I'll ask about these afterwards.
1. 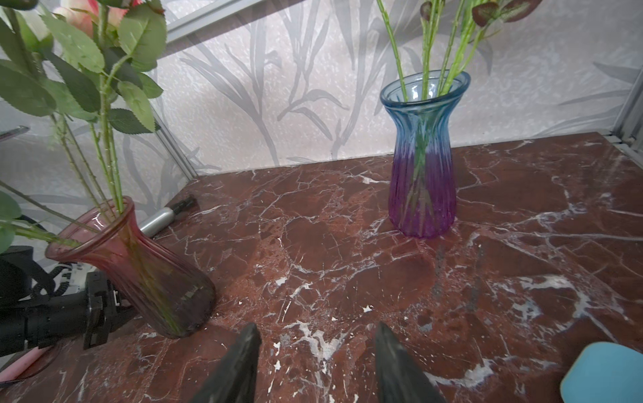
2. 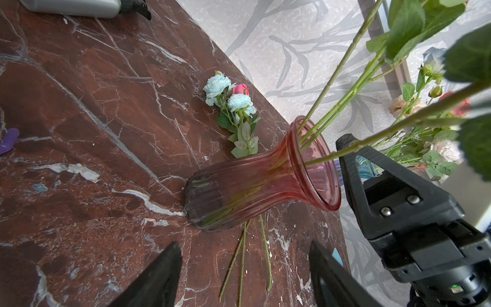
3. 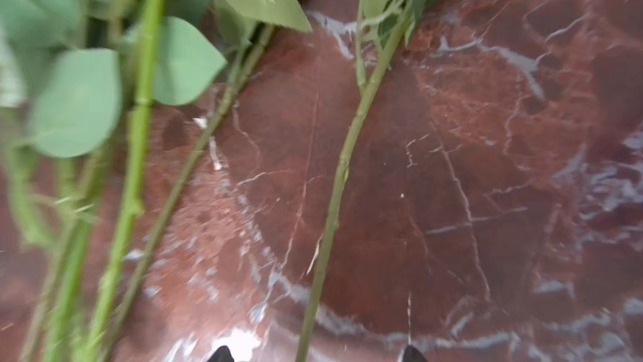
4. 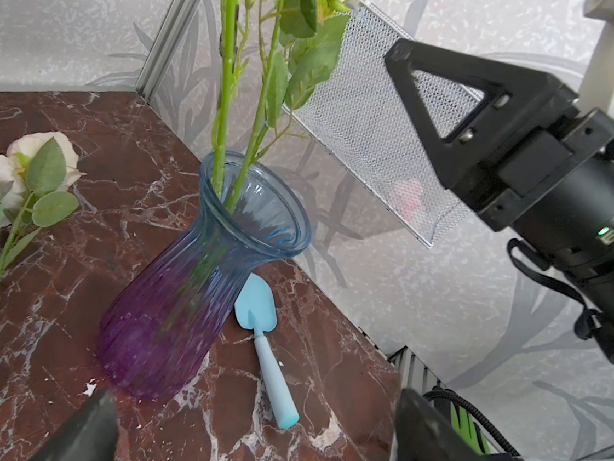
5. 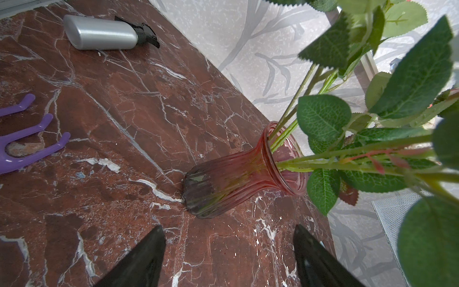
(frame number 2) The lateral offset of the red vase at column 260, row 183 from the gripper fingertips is 2.0 cm to the right.
